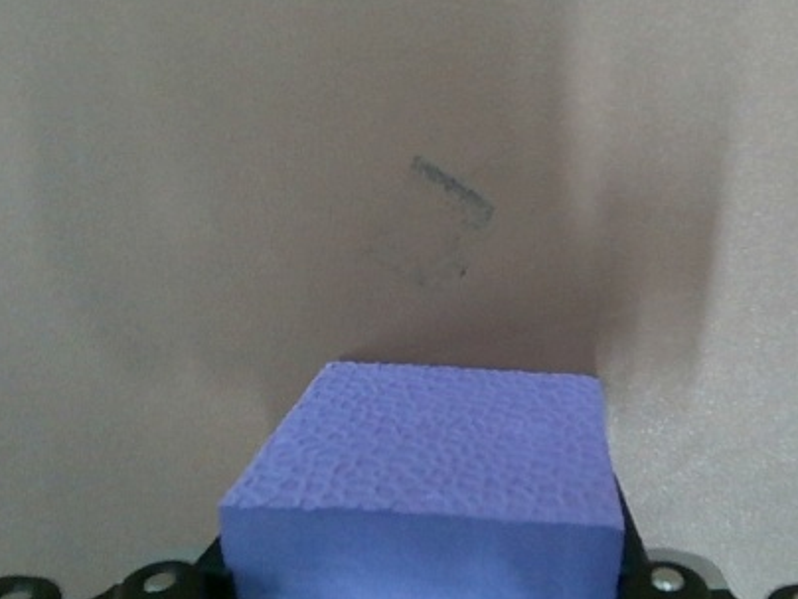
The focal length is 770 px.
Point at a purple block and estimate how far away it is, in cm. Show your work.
Pixel: (425, 528)
Endpoints: (222, 537), (621, 537)
Size in the image = 621 - 222 = 399 px
Actual size: about 5.9 cm
Depth = focal length * actual size / size in the image = 770 * 5.9 / 399 = 11.4 cm
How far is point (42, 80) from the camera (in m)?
0.16
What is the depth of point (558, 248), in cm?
16.1
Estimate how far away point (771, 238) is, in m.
0.16
